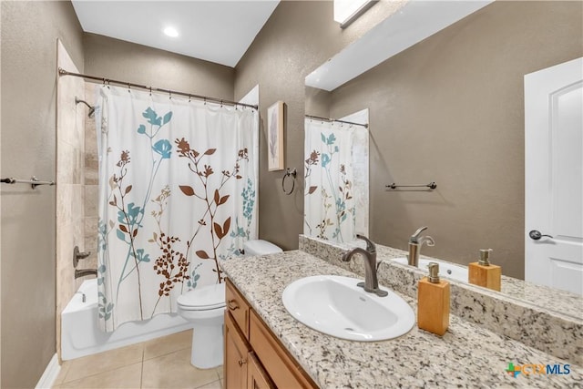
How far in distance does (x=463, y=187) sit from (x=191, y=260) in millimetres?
1961

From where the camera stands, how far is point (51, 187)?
5.27 ft

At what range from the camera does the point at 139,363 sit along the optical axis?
1.77 m

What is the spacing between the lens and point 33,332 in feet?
4.52

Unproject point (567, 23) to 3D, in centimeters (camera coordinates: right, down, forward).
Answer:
(64, -40, 58)

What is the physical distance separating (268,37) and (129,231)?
193 centimetres

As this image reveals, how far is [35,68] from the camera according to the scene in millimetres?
1394

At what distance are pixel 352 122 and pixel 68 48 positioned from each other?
2.29 metres

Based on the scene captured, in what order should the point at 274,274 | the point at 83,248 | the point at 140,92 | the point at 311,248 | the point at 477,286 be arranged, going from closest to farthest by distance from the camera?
1. the point at 477,286
2. the point at 274,274
3. the point at 311,248
4. the point at 140,92
5. the point at 83,248

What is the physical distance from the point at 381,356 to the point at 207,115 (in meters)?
2.05

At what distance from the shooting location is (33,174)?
53.6 inches

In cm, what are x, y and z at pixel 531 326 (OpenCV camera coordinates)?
(60, 33, 62)

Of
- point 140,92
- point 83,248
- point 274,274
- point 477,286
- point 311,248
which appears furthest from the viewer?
point 83,248

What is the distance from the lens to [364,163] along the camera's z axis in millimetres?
1155

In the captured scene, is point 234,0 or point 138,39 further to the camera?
point 138,39

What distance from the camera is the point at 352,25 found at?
125 cm

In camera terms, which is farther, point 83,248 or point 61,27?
point 83,248

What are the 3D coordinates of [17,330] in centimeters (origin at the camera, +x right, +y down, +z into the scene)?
(-134, 66, 121)

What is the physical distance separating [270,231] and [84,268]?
5.72 feet

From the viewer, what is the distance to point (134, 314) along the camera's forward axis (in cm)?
188

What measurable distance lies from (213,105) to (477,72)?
1.88m

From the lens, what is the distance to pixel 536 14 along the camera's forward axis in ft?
2.05

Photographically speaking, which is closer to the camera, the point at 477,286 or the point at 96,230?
the point at 477,286
